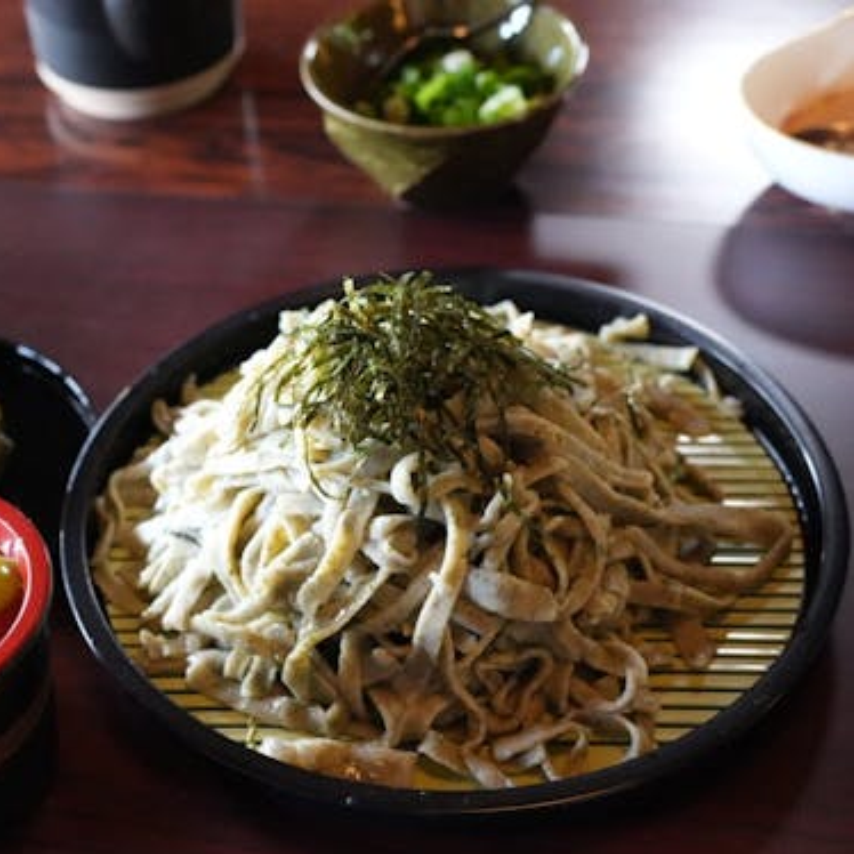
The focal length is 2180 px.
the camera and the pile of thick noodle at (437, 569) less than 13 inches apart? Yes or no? No.
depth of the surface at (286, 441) ~24.7 inches.
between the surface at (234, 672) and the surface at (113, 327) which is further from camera The surface at (113, 327).
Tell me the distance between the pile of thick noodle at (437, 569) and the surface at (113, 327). ~8.3 inches.
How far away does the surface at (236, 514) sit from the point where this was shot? ~24.8 inches.
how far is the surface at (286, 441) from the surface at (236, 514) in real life ~1.0 inches.
